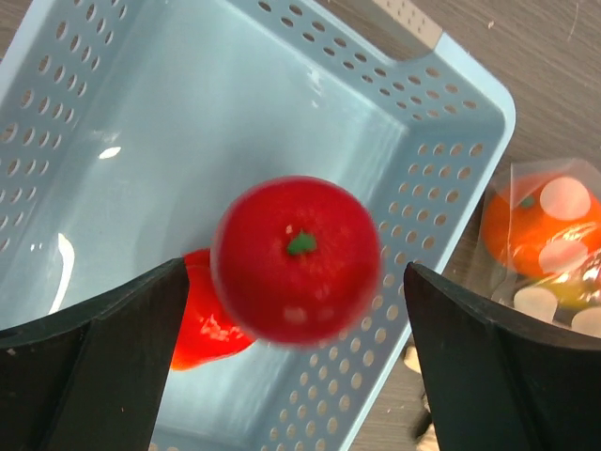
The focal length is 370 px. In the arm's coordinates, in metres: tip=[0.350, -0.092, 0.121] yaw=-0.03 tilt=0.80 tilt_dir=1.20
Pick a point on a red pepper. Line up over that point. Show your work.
Red pepper: pixel (209, 337)
Spot straight below the gripper: (246, 232)
Gap right in the picture ≈ -0.031 m
Gap up in the picture ≈ -0.048 m
Picture right, in the arm's axes = (cos(yaw), sin(yaw)) = (cos(-0.03), sin(-0.03)) = (1.000, -0.030)
Picture up, in the arm's axes = (-sin(yaw), cos(yaw)) = (0.030, 1.000)
Move = gap right · picture right + gap up · picture up = -0.031 · (1.000, -0.030) + (-0.048) · (0.030, 1.000) = (-0.032, -0.047) m
New position = tip + move = (0.350, -0.092) + (-0.032, -0.047) = (0.318, -0.139) m
Distance to move = √((-0.032)² + (-0.047)²) = 0.057 m
Lined up before the move (within 0.02 m)? 0.057 ≥ 0.02, so no
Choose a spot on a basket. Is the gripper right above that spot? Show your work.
Basket: pixel (146, 110)
Spot straight below the gripper: (246, 232)
Gap right in the picture ≈ -0.059 m
Gap up in the picture ≈ 0.075 m
Picture right, in the arm's axes = (cos(yaw), sin(yaw)) = (cos(-0.03), sin(-0.03)) = (1.000, -0.030)
Picture up, in the arm's axes = (-sin(yaw), cos(yaw)) = (0.030, 1.000)
Move = gap right · picture right + gap up · picture up = -0.059 · (1.000, -0.030) + 0.075 · (0.030, 1.000) = (-0.057, 0.077) m
New position = tip + move = (0.350, -0.092) + (-0.057, 0.077) = (0.293, -0.015) m
Distance to move = √((-0.057)² + 0.077²) = 0.096 m
Lined up (within 0.02 m)? 0.096 ≥ 0.02, so no
